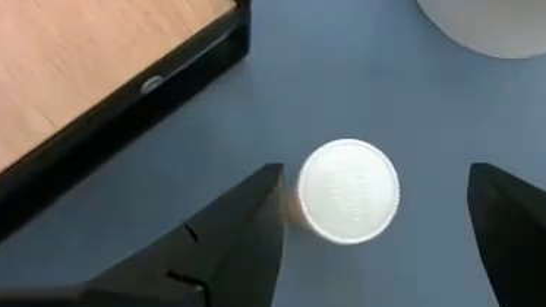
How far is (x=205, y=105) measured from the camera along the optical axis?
18.2 cm

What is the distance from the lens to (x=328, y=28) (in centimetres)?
18.9

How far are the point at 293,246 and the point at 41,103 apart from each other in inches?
3.67

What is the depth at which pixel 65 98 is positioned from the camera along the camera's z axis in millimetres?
134

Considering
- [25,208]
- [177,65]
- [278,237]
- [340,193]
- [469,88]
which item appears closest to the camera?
[278,237]

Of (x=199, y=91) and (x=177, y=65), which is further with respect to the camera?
(x=199, y=91)

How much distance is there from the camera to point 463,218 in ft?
0.59

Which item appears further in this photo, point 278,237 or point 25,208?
point 25,208

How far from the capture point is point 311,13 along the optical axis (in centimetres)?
18.9

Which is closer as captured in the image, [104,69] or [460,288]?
[104,69]

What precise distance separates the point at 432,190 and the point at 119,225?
0.12 m

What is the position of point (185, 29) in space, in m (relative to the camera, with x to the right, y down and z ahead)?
(-0.025, -0.036, 0.138)

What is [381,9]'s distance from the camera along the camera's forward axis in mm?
190

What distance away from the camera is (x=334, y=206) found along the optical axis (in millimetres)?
120

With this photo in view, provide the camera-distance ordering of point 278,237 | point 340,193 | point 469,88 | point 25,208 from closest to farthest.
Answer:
point 278,237 → point 340,193 → point 25,208 → point 469,88

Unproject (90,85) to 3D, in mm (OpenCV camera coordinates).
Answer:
(-49, -19, 135)

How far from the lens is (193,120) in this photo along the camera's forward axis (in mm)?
181

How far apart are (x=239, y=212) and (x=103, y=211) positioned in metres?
0.11

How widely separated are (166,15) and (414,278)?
4.95 inches

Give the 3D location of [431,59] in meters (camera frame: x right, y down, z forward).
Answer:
(0.066, -0.039, 0.188)

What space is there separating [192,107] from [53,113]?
56mm

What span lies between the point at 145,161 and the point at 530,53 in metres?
0.15

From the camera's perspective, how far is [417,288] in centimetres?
17.5
